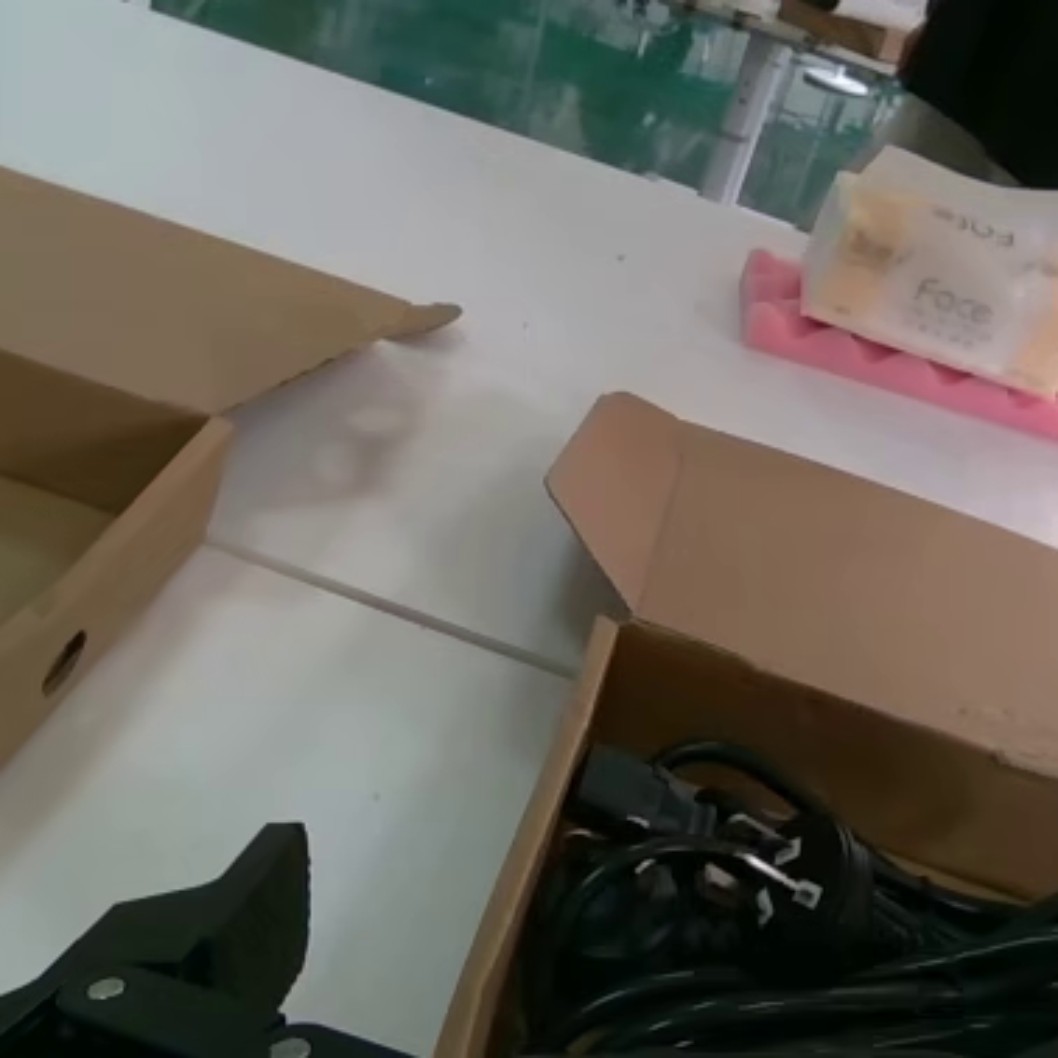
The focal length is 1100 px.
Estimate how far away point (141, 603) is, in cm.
34.1
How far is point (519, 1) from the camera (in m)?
5.626
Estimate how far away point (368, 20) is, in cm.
455.3
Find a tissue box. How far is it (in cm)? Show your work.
Location: (944, 267)
Opposite edges: (927, 356), (984, 186)
Span in pixels = sqrt((984 - 927)**2 + (356 - 186)**2) = 179 px
True span ~ 10.2 cm
Distance from the camera = focal length * true span / span in pixels = 1100 * 10.2 / 179 = 62.7 cm
